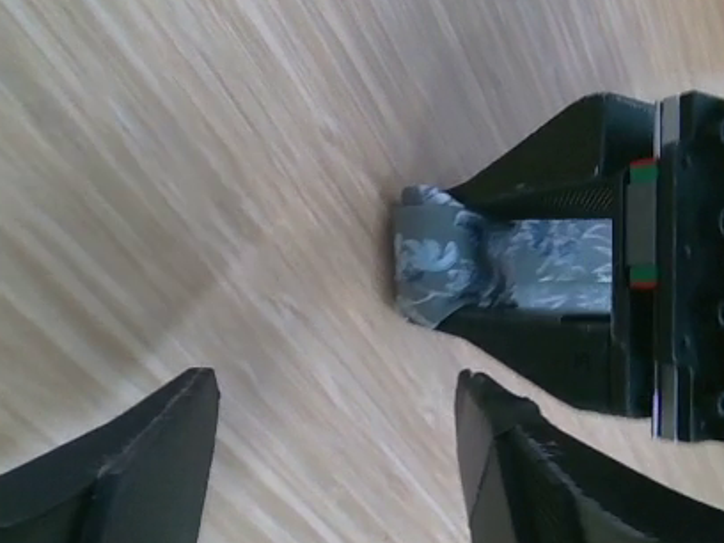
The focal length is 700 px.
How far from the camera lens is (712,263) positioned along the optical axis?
6.28 inches

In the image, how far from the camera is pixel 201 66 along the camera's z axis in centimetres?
18.1

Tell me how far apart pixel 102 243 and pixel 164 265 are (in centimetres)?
1.7

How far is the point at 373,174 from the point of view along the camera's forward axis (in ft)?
0.733

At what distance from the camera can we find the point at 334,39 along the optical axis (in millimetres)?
208

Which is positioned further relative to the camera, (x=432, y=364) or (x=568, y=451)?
(x=432, y=364)

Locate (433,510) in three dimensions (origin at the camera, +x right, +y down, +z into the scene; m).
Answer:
(0.027, 0.090, 0.258)

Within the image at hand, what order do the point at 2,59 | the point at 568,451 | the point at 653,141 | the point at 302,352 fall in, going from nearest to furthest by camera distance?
the point at 568,451
the point at 2,59
the point at 653,141
the point at 302,352

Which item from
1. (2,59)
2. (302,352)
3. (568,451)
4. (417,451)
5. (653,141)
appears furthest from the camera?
(417,451)

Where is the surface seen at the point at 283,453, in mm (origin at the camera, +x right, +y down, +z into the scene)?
(-24, 55, 209)

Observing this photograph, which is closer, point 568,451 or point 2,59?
point 568,451

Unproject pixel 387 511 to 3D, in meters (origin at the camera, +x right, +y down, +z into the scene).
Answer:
(0.009, 0.085, 0.241)

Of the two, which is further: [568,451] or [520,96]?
[520,96]

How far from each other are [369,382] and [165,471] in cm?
13.1

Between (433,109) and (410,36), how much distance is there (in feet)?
0.082

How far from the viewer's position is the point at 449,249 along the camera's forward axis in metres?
0.216

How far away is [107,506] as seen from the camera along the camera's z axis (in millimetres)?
79

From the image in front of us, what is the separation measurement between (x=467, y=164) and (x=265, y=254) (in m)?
0.091

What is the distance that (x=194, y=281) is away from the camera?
0.606ft

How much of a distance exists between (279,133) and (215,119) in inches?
0.82

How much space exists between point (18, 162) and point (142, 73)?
0.123 ft

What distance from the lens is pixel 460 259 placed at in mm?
217

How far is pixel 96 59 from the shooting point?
163mm
